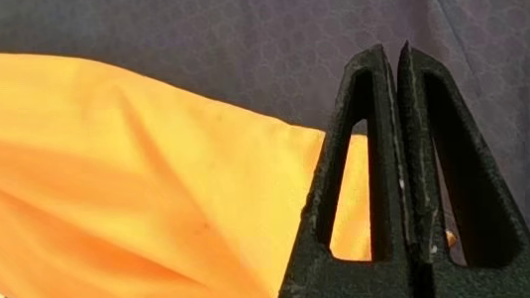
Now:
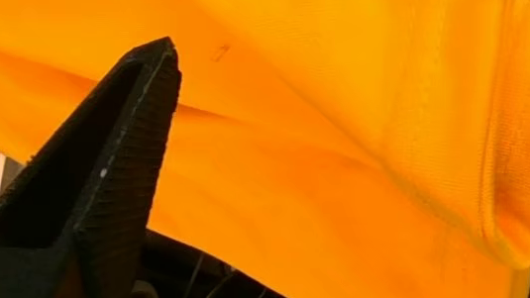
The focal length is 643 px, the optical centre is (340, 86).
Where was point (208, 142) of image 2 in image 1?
out of view
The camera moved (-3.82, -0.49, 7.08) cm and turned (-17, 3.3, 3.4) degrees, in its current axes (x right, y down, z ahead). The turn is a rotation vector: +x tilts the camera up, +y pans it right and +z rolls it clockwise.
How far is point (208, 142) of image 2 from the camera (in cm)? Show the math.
In image 1: out of view, so can't triangulate
Depth: about 20.1 cm
